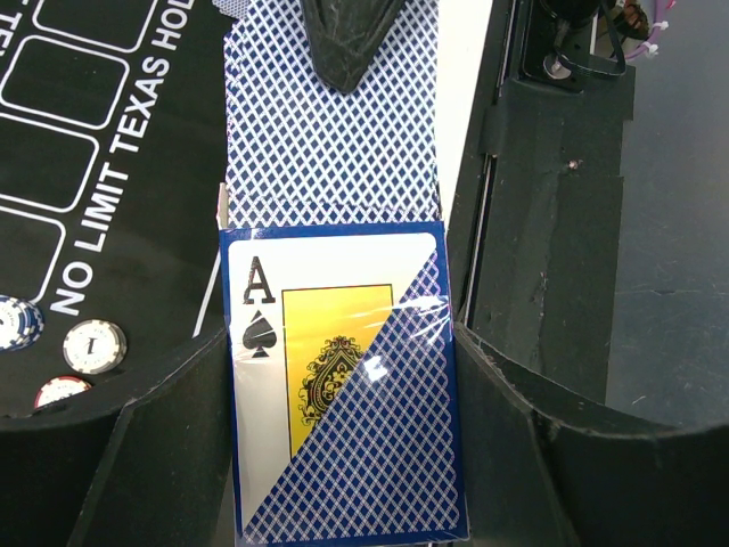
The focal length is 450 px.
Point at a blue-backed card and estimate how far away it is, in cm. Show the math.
Location: (330, 137)
Edge pixels: (227, 114), (434, 112)
Size in pixels = sqrt((434 - 227)^2 + (114 - 112)^2) = 207 px
True size ≈ 6.4 cm
Depth = focal length * true size / size in pixels = 450 * 6.4 / 207 = 13.9 cm
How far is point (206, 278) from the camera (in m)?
0.37
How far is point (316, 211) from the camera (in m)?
0.13
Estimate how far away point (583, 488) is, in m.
0.05
